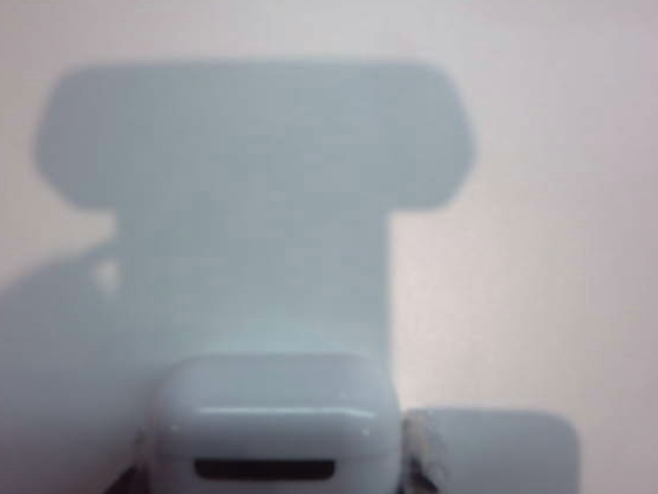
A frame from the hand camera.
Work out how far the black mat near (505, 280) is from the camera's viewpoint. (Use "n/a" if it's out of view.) n/a
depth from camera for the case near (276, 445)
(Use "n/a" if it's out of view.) Around 81 mm.
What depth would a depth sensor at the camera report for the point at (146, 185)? Around 105 mm.
